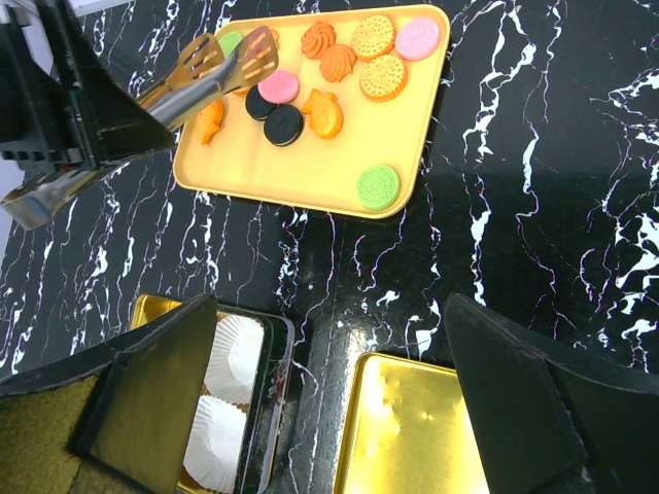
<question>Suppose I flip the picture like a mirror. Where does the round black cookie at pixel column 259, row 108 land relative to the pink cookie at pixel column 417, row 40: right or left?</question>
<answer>right</answer>
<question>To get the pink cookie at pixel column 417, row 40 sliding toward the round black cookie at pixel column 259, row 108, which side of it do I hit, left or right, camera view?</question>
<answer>right</answer>
